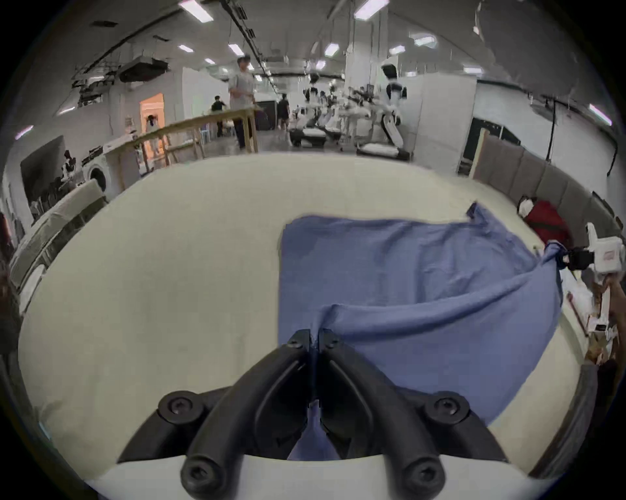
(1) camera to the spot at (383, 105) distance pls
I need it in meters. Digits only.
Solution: 1.60
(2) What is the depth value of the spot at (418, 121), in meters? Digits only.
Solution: 2.30
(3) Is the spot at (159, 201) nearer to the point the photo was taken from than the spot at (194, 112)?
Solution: Yes.
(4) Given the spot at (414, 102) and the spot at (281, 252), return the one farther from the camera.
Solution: spot at (414, 102)
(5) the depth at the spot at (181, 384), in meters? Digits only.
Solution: 0.11
